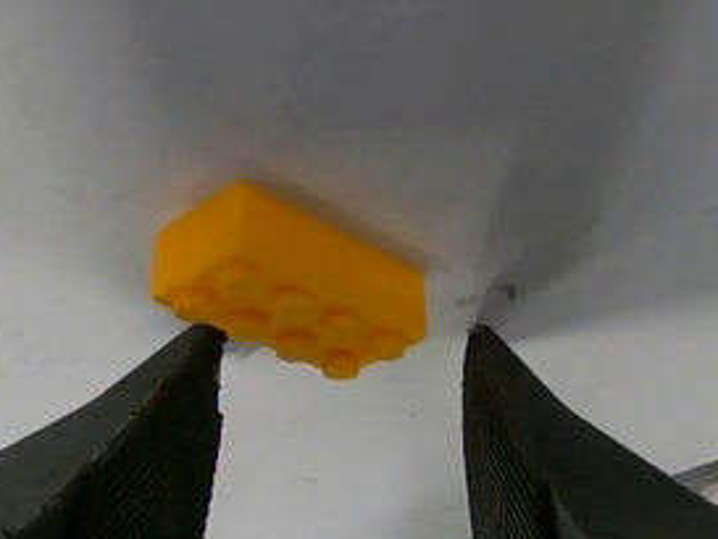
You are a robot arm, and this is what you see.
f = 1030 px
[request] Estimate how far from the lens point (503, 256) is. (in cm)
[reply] 13.3 centimetres
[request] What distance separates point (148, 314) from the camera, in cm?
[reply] 14.4 centimetres
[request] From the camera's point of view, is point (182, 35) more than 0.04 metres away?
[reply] yep
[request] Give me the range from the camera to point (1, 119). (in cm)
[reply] 10.7 centimetres
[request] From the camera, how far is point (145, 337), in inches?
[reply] 5.9 inches
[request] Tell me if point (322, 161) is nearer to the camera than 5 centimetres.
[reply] nope
